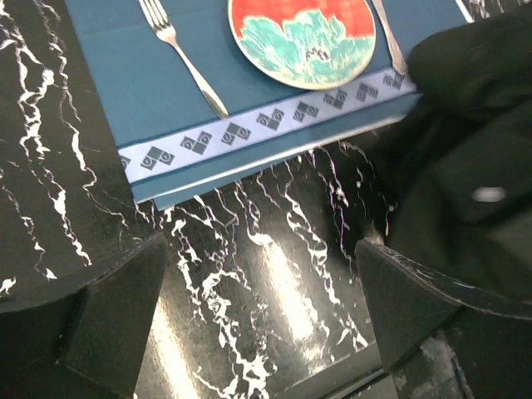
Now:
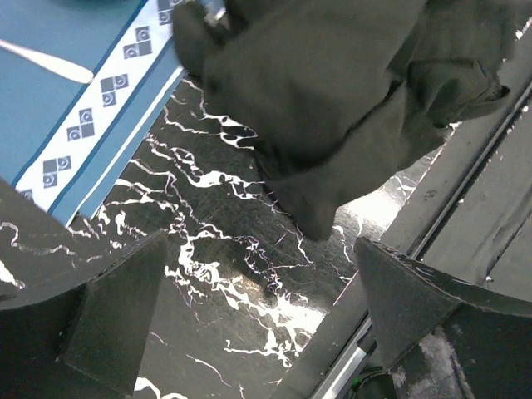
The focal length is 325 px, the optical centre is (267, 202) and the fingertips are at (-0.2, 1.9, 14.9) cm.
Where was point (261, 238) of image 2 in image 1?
[271, 304]
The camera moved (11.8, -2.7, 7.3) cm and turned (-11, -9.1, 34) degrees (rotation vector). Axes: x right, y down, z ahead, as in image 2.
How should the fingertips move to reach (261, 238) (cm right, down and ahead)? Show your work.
In image 1: (271, 304)
Lens distortion: small
Corrected for the turn = (271, 304) rotated by (11, 9.1, -34) degrees = (358, 210)
Parallax in x = 358 - 261 = 97 px
Pixels from centre = 358 - 267 = 91 px
Depth = (focal length * move right - pixels from centre * move ahead) / parallax = (325 * 11.8 - 91 * 7.3) / 97 = (3835 - 664.3) / 97 = 3170.7 / 97 = 32.7 cm
Right of the camera = (x - centre x) * depth / focal length = (261 - 267) * 32.7 / 325 = -0.6 cm
Down from the camera = (y - centre y) * depth / focal length = (238 - 202) * 32.7 / 325 = 3.6 cm
From the fingertips = (right, down, depth) - fingertips = (-0.6, 3.6, 32.7) - (-0.2, 1.9, 14.9) = (-0.4, 1.7, 17.8) cm
Would closing now pinch that exact spot? no
